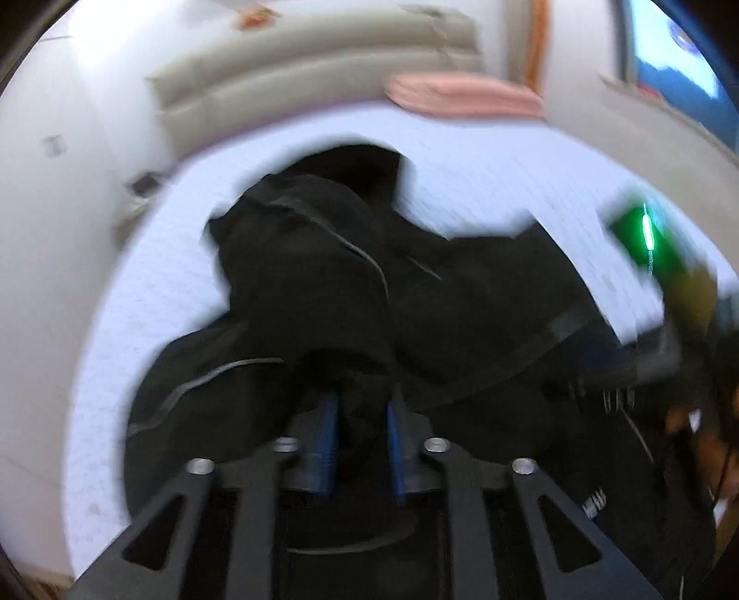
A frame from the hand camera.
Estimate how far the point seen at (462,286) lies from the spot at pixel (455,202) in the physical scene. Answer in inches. I get 10.9 inches.
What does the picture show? A gripper's view of black clothing heaped on a white-covered bed, with a folded pink cloth near the headboard.
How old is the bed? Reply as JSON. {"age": null, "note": "can't tell from the photo"}
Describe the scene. A pile of black clothing lies on a bed with a white cover and a pale padded headboard. A folded pink cloth sits near the headboard, and part of a window shows at the upper right. The gripper is in the foreground, and a blurry dark object with a bright green light is at the right edge.
